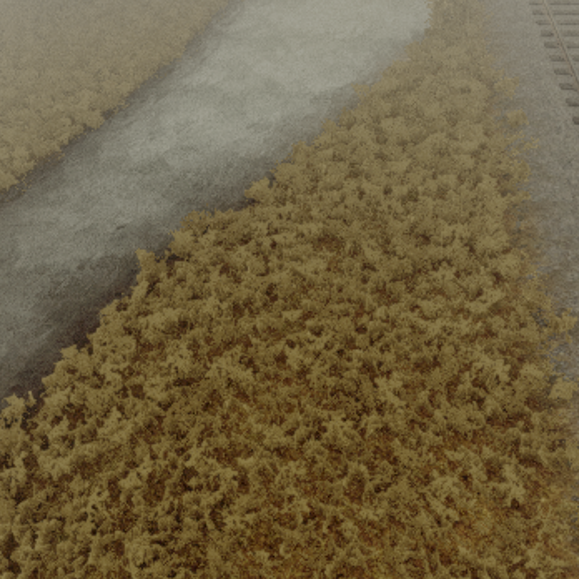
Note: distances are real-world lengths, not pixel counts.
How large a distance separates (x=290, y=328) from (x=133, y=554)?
5136mm

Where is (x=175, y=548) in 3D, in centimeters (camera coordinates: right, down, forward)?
(-185, 397, 888)

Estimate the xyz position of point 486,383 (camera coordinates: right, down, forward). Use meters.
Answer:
(3.50, 1.60, 10.61)

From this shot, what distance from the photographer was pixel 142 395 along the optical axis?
10.8 meters

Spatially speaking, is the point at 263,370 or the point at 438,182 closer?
the point at 263,370

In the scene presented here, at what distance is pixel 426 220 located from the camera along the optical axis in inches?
523

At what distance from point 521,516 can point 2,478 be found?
8.77 metres

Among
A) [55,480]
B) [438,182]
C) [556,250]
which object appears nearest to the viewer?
[55,480]

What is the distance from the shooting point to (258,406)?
10.7 metres

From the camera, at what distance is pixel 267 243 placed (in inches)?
520

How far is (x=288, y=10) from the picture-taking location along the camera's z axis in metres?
24.1

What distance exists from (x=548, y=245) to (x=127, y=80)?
50.6 ft

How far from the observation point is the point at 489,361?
35.0 ft

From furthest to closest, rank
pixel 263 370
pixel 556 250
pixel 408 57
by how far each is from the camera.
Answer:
pixel 408 57
pixel 556 250
pixel 263 370

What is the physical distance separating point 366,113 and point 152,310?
931 cm

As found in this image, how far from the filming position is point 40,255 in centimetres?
1352

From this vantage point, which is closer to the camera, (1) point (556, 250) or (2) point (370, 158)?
(1) point (556, 250)

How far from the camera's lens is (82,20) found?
23.0 meters

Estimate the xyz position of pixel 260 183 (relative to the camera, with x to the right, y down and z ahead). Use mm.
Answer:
(-814, -2879, 14013)

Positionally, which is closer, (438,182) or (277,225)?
(277,225)

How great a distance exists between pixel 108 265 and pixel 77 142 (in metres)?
6.33

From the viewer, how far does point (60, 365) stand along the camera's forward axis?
11.0 m

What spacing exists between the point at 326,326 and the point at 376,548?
3.96 m
